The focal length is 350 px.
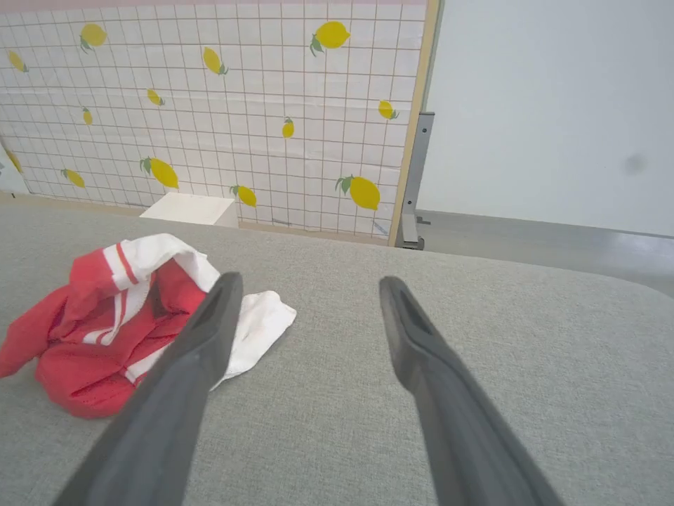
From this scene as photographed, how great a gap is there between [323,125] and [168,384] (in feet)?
2.77

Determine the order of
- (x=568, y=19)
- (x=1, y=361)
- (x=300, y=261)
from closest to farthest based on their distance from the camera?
(x=1, y=361)
(x=300, y=261)
(x=568, y=19)

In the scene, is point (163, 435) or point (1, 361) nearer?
point (163, 435)

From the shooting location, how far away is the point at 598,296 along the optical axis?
410mm

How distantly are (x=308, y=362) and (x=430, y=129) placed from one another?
0.87 metres

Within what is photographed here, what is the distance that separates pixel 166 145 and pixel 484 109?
0.87 m

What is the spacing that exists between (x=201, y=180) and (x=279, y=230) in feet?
0.89

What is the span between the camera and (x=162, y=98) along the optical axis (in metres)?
0.85

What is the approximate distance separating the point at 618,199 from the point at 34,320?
1.31 m

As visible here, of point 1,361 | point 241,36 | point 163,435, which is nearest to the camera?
point 163,435

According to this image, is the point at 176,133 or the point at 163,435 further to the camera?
the point at 176,133

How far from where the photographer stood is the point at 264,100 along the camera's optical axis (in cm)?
82.4

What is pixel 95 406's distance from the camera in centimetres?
22.5

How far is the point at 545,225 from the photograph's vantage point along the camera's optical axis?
112.3 centimetres

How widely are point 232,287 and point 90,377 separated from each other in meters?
0.20

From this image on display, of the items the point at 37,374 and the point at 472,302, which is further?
the point at 472,302

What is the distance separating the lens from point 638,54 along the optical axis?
2.742ft

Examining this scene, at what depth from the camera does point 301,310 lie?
0.34 meters

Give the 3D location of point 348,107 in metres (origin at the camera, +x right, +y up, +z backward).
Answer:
(0.027, 0.339, -0.810)

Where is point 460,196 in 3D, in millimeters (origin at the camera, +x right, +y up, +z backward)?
(374, 172, -1099)

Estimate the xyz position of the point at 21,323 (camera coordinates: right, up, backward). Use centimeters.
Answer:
(-22.7, -5.1, -22.3)

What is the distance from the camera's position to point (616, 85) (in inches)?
34.63

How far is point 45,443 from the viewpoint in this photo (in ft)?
0.71
